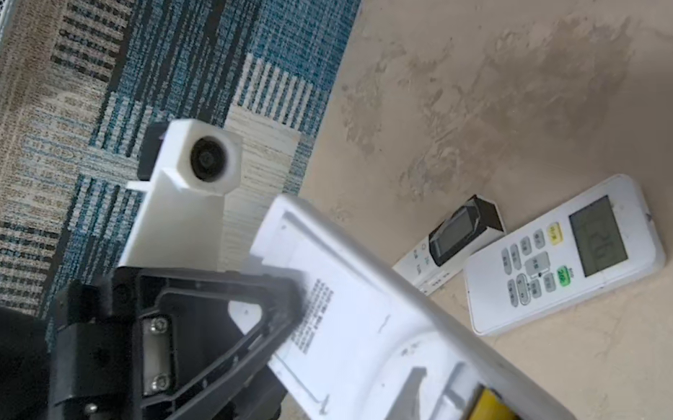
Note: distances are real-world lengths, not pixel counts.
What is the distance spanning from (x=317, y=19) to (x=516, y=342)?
0.553m

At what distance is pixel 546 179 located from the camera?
0.320m

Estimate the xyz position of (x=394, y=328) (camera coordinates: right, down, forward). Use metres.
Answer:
(0.019, 0.035, 0.150)

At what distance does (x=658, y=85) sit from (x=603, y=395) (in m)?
0.170

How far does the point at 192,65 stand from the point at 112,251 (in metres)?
0.252

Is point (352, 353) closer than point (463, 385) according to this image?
No

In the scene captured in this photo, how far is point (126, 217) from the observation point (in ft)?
2.225

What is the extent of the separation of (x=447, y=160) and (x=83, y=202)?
1.558 ft

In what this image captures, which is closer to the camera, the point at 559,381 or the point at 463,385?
the point at 463,385

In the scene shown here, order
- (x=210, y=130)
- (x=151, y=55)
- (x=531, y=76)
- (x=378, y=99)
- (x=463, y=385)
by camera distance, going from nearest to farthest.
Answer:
1. (x=463, y=385)
2. (x=210, y=130)
3. (x=531, y=76)
4. (x=378, y=99)
5. (x=151, y=55)

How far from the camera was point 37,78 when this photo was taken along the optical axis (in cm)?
60.8

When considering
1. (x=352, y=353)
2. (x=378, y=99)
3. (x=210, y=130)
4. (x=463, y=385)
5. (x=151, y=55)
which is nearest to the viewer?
(x=463, y=385)

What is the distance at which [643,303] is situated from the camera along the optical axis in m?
0.244

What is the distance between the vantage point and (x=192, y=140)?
0.244 m

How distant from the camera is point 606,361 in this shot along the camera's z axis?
0.834ft

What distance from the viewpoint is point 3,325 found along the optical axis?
24.8cm

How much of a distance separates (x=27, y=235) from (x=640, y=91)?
668 millimetres

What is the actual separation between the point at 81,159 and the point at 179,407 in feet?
1.743

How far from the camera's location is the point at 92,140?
2.112 feet

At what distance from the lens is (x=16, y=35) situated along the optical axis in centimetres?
59.2

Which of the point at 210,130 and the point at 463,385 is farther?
the point at 210,130

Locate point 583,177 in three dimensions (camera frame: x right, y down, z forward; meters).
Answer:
(0.159, -0.019, 0.293)

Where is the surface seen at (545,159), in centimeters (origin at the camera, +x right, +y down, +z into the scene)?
(14.7, -3.3, 32.4)
